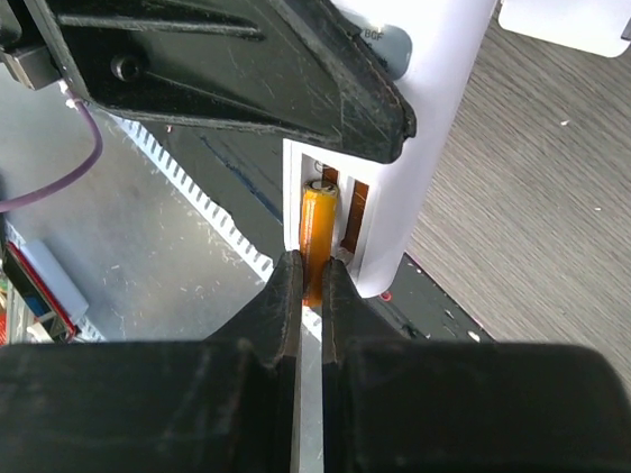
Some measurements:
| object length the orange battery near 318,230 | 0.041 m |
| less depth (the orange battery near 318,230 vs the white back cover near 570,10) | the orange battery |
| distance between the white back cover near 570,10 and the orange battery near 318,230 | 0.166 m |
